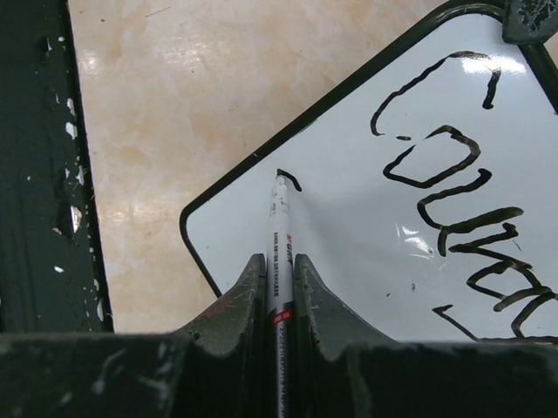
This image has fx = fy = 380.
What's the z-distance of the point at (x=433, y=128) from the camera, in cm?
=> roughly 13.7cm
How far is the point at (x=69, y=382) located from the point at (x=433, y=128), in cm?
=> roughly 13.7cm
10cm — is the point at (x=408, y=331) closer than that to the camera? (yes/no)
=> no
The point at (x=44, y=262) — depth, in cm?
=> roughly 25.8cm
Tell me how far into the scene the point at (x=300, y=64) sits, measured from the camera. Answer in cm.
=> roughly 28.7cm
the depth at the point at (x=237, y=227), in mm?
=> roughly 217mm
